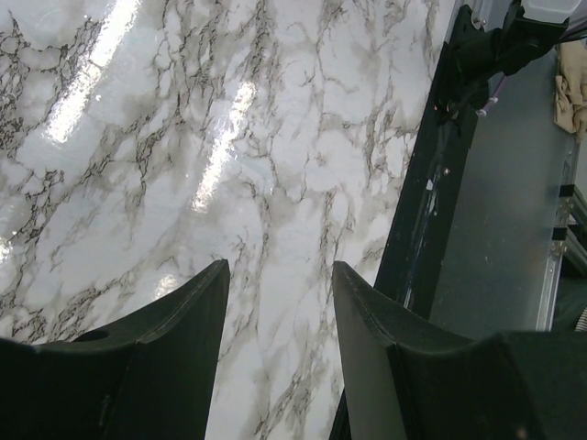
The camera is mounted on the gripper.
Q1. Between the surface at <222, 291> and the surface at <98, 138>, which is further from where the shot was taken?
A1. The surface at <98, 138>

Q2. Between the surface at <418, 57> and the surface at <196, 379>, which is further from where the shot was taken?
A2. The surface at <418, 57>

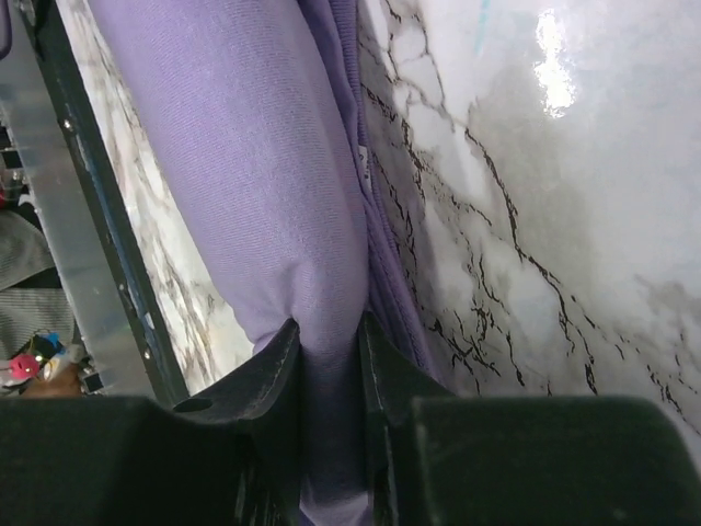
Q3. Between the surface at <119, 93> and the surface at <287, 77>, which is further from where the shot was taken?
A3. The surface at <119, 93>

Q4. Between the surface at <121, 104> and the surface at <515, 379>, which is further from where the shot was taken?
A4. The surface at <121, 104>

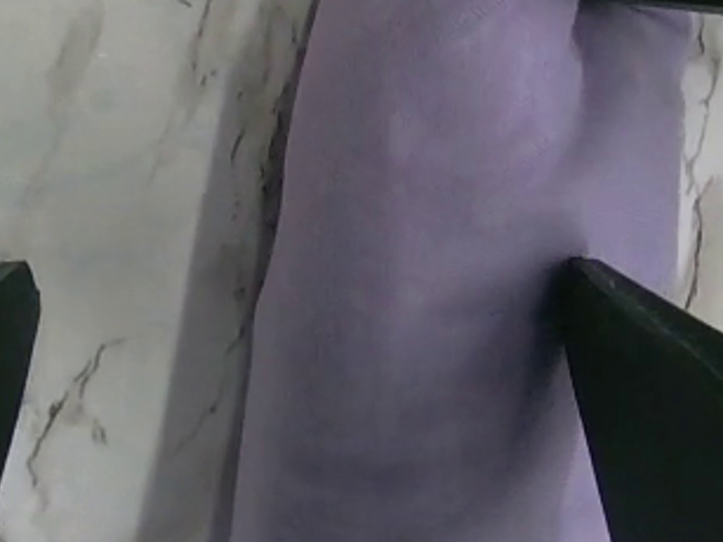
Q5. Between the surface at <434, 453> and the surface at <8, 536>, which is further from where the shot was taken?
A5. The surface at <8, 536>

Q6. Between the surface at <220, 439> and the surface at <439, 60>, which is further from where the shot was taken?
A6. The surface at <220, 439>

